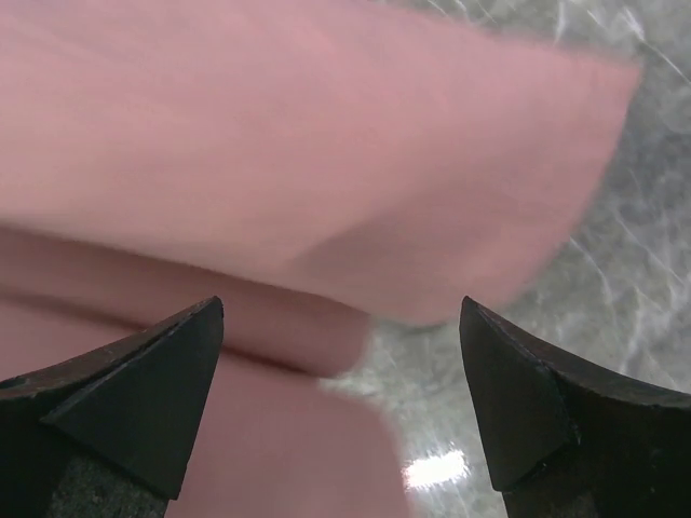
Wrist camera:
Could you estimate how far the surface at 183,431 is from the camera? Use centimeters. 11.6
I want to know how far the surface at 425,503 is from the camera. Use centimeters. 33.7
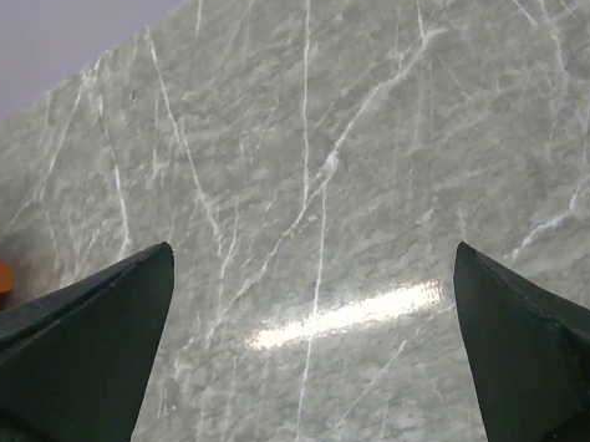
Could you estimate how far the surface at 430,347 is from the camera? Use centimeters. 37.1
I want to know how far the surface at 184,97 is from the camera. Use centimeters. 55.5
